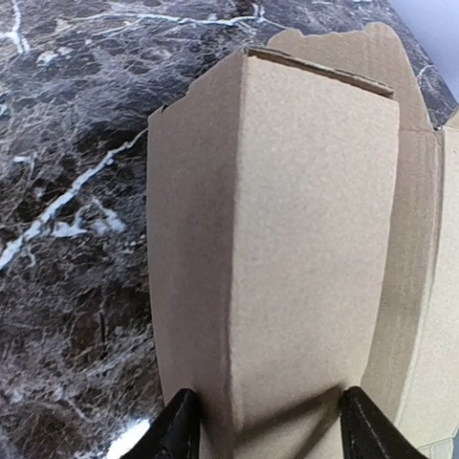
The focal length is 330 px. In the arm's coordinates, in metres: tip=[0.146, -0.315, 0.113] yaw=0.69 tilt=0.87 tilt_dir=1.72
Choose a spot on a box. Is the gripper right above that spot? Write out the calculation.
Box: pixel (313, 239)
Spot straight below the gripper: (274, 404)
Error right in the image: about -0.009 m (measured in the arm's xy plane; from this camera angle, the point appears right of the landing spot)
Error up in the image: about 0.045 m
Image right, in the arm's axes = (cos(yaw), sin(yaw)) = (cos(0.69), sin(0.69)) = (0.771, 0.637)
Image up, in the arm's axes = (-sin(yaw), cos(yaw)) = (-0.637, 0.771)
Move = error right * image right + error up * image up = -0.009 * (0.771, 0.637) + 0.045 * (-0.637, 0.771) = (-0.036, 0.029) m
New position = tip + move = (0.146, -0.315) + (-0.036, 0.029) = (0.110, -0.286) m
Distance to move = sqrt((-0.036)^2 + 0.029^2) = 0.046 m
Lined up (within 0.02 m)? 0.046 >= 0.02, so no
